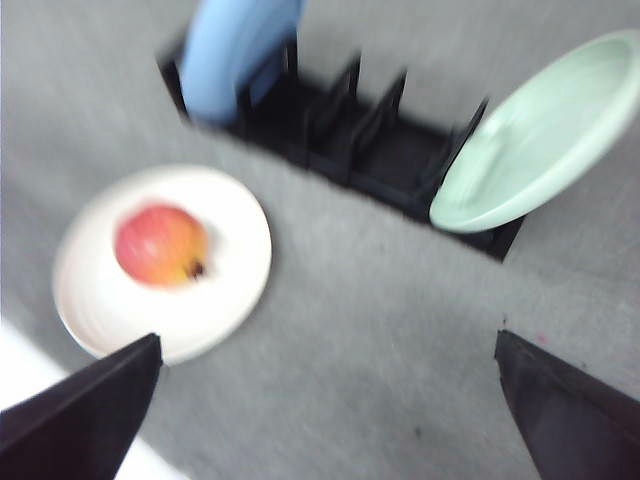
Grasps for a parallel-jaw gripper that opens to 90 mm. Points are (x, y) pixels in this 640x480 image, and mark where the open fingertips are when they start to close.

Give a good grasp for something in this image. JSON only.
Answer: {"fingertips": [[117, 276], [206, 218]]}

